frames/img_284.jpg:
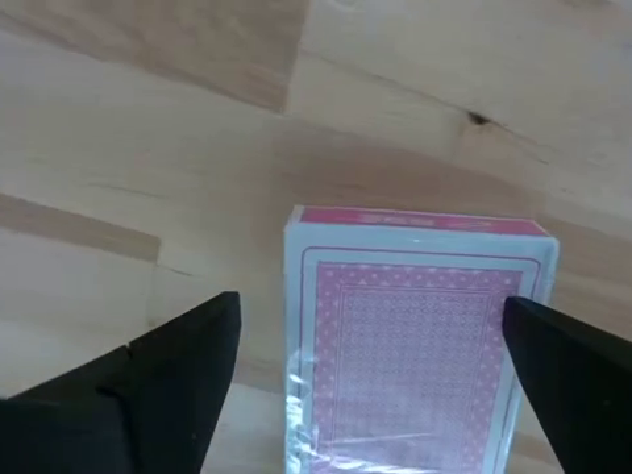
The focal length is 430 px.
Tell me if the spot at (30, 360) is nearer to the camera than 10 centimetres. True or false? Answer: false
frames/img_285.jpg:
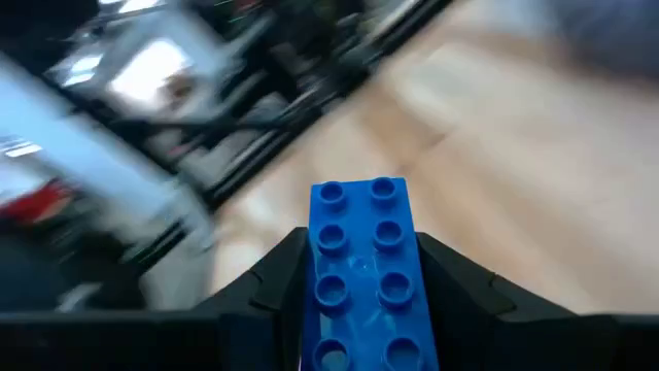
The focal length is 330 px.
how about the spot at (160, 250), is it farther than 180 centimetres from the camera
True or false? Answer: false
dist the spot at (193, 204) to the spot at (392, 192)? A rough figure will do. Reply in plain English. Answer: The vector from the spot at (193, 204) to the spot at (392, 192) has a length of 59 centimetres.
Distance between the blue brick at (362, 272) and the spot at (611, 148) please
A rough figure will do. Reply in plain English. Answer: A string stretched from the blue brick at (362, 272) to the spot at (611, 148) would measure 25 centimetres.
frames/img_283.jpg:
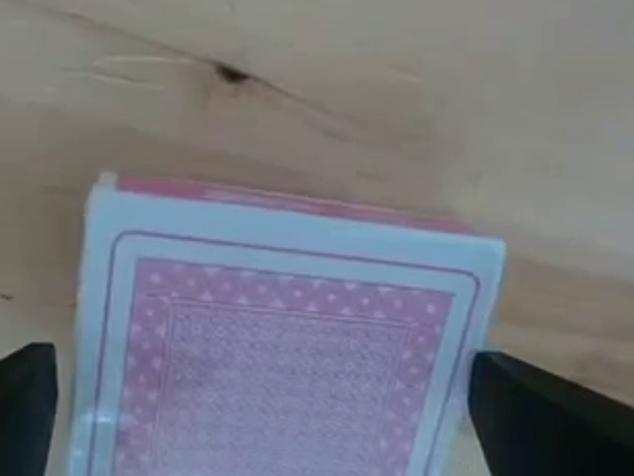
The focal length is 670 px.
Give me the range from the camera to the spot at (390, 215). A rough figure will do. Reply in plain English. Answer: By my estimate, the spot at (390, 215) is 12 centimetres from the camera.
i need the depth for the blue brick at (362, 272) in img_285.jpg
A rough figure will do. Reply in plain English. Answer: The z-distance from the camera to the blue brick at (362, 272) in img_285.jpg is 9 centimetres.
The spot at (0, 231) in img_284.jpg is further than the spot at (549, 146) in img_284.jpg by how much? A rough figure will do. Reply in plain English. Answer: Seen from the camera, the spot at (0, 231) in img_284.jpg lies further off than the spot at (549, 146) in img_284.jpg by about 2 centimetres.
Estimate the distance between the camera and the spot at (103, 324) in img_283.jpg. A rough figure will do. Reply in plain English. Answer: From the lens, the spot at (103, 324) in img_283.jpg is about 10 centimetres away.
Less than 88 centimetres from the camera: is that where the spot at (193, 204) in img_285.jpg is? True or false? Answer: true
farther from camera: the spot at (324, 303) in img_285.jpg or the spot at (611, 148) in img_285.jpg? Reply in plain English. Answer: Between the spot at (324, 303) in img_285.jpg and the spot at (611, 148) in img_285.jpg, the one lying at greater depth is the spot at (611, 148) in img_285.jpg.
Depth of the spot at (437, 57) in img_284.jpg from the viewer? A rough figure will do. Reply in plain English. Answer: The camera depth at the spot at (437, 57) in img_284.jpg is 10 centimetres.
